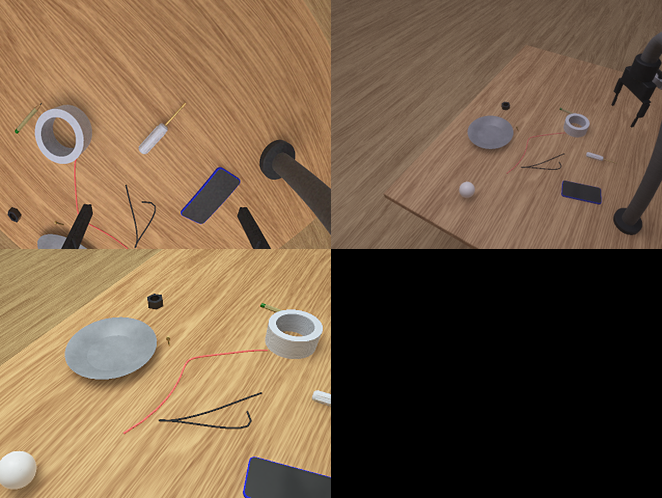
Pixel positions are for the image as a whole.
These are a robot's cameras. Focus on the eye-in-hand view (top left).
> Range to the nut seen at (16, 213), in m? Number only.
0.405
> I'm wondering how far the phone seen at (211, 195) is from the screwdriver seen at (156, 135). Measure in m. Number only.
0.184
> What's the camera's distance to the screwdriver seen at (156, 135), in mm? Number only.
356
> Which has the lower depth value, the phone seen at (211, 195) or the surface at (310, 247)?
phone seen at (211, 195)
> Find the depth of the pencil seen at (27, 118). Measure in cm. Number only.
35.0
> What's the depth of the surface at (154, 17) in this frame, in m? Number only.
0.324
